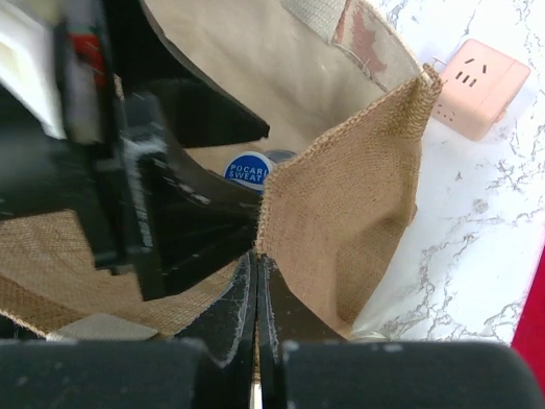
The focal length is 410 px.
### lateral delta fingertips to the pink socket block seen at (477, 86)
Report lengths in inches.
right 6.9 inches

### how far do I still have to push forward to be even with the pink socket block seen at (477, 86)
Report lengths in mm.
205 millimetres

